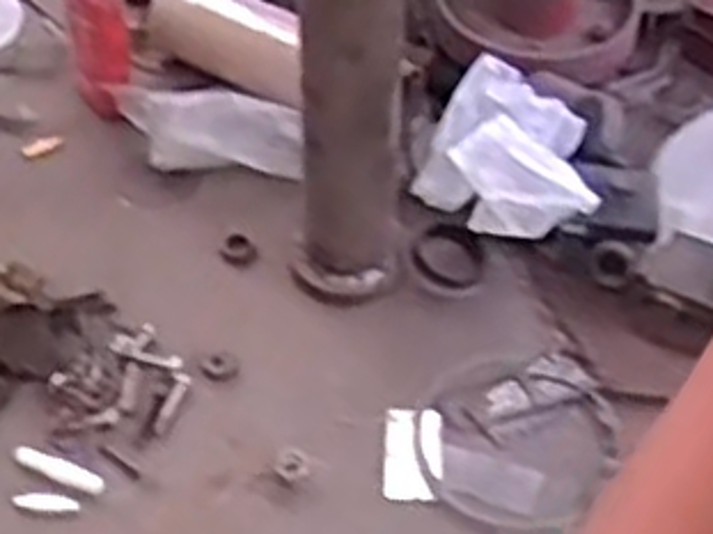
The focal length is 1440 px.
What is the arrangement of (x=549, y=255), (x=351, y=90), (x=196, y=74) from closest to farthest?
(x=351, y=90)
(x=549, y=255)
(x=196, y=74)

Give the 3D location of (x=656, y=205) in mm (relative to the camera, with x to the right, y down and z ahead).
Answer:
(259, -54, 1258)

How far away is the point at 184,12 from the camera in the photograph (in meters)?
1.434

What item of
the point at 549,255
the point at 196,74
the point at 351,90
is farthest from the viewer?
the point at 196,74

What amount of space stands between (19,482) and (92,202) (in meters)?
0.327

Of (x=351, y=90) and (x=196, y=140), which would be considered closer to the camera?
(x=351, y=90)

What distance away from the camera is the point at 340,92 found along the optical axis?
108.6 centimetres

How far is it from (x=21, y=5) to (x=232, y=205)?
398 mm

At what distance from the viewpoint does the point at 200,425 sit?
1144 millimetres

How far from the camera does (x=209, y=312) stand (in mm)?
1218

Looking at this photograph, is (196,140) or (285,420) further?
(196,140)

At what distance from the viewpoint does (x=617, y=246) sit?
4.052ft

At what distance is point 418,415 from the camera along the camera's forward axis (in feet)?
3.777

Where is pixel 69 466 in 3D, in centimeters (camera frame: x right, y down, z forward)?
(-22.0, 15.3, 110.9)

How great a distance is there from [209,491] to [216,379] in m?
0.109

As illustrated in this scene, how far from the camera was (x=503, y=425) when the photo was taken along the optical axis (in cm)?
115.9

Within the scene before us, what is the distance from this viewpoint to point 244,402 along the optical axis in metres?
1.158

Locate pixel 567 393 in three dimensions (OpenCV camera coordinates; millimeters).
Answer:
(169, 101, 1173)

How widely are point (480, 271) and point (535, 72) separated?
8.27 inches

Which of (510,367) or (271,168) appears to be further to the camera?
(271,168)

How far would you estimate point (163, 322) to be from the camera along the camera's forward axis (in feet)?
3.973

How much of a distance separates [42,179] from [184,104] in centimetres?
15.9

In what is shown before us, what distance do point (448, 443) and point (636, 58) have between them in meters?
0.541
